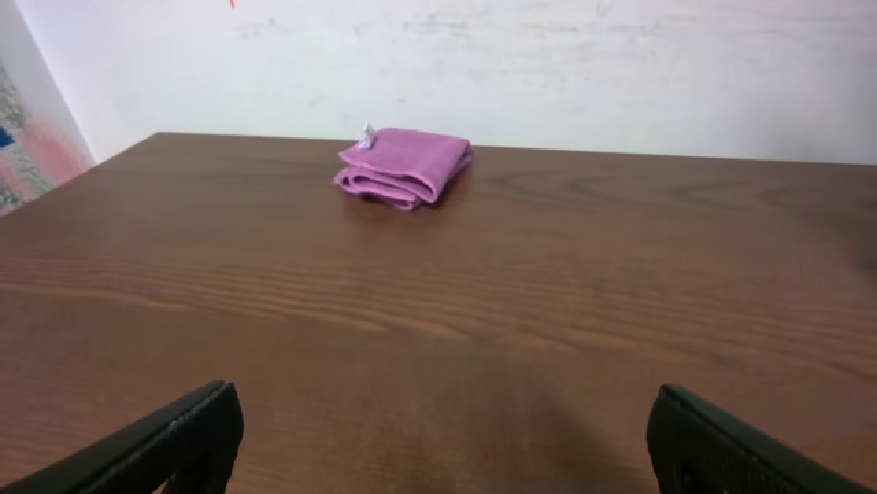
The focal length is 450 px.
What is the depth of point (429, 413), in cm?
27.3
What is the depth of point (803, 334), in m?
0.319
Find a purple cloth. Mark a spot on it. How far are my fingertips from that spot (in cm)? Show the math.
Where the fingertips would meet: at (437, 405), depth ≈ 9.5 cm
Purple cloth: at (400, 172), depth ≈ 45.1 cm
Forward = object depth - fingertip depth = 45.1 - 9.5 = 35.6 cm
Right of the fingertips ≈ -4.1 cm
Down from the fingertips ≈ -11.0 cm
Total distance = √(forward² + right² + down²) = √(35.6² + (-4.1)² + (-11.0)²) = 37.5 cm
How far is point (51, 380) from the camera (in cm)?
29.7
